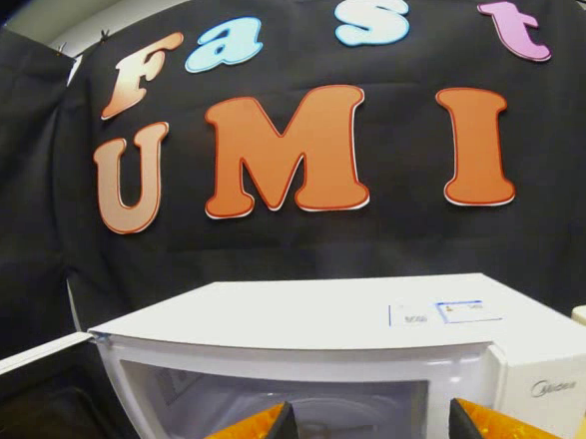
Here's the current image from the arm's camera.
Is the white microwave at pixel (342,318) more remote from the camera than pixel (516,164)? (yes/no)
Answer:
No
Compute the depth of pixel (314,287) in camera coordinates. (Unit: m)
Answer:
0.403 m, roughly.
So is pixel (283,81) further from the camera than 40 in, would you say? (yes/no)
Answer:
No
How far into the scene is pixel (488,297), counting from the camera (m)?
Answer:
I'd estimate 0.261 m.
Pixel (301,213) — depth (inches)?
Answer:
26.3 in.
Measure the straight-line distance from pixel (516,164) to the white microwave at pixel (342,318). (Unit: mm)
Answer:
It's about 577 mm.
